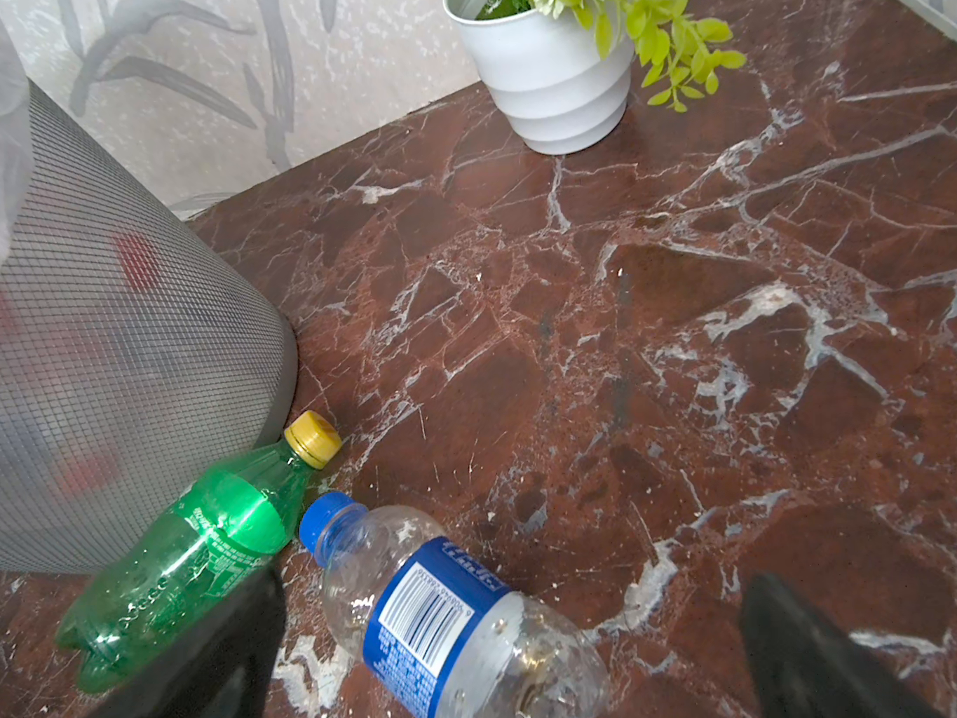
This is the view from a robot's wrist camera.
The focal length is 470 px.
Question: Would panning the wrist camera slightly left bring the blue cap at (334, 504) nearer the image centre?
(A) no
(B) yes
Answer: B

Question: Which side of the gripper, from the camera's view, would an incorrect description put the blue cap at (334, 504) on, left or right?
(A) right
(B) left
Answer: A

Question: When packing items in order from the camera's right side to its left side, would the gripper be packed before the green bottle at (231, 522)?
(A) yes
(B) no
Answer: A

